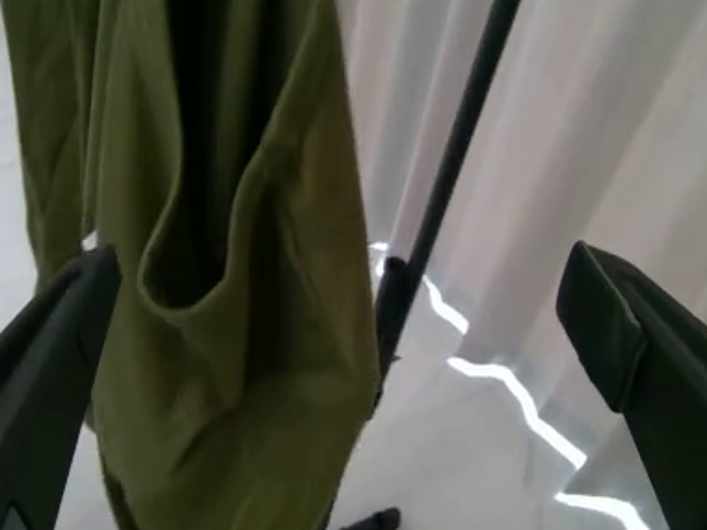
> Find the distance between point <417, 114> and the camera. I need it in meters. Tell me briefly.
Point <417, 114> sits about 1.57 metres away.
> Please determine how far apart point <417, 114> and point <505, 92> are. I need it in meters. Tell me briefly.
My estimate is 0.28 metres.
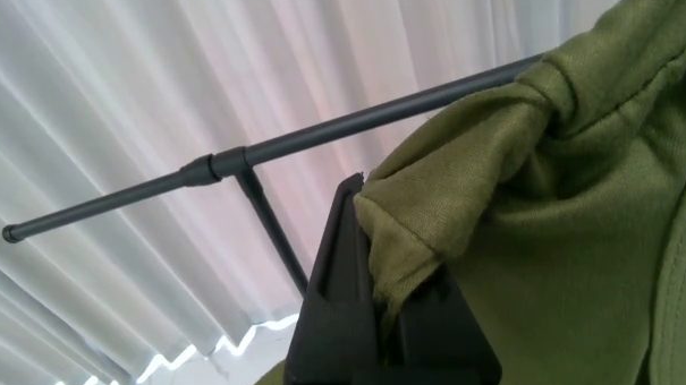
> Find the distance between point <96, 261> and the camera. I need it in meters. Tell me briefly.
Point <96, 261> sits about 1.31 metres away.
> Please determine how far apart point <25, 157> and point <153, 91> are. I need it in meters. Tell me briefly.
My estimate is 0.48 metres.
